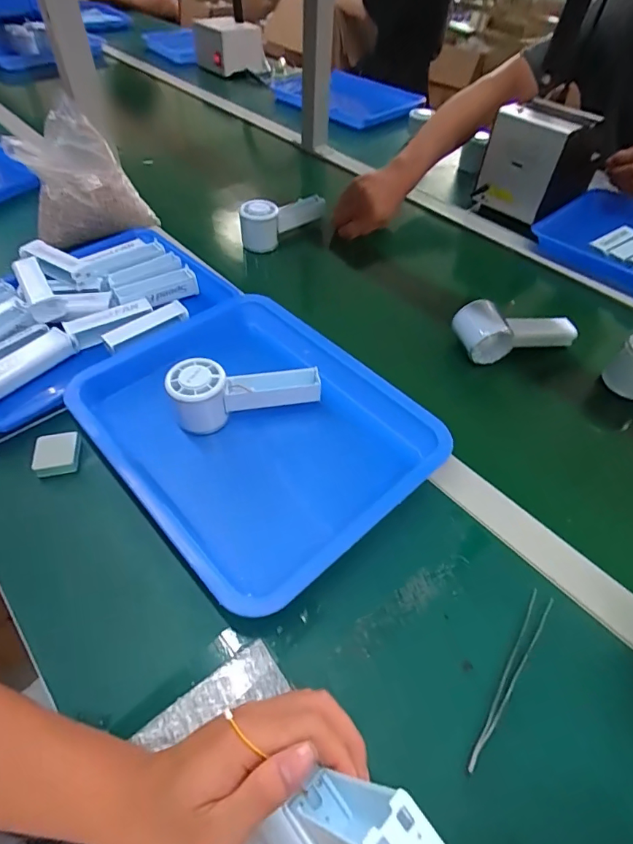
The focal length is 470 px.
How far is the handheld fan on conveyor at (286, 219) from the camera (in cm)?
74.2
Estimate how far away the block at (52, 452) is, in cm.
45.9
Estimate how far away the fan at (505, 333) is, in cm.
57.6
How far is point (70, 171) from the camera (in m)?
0.629
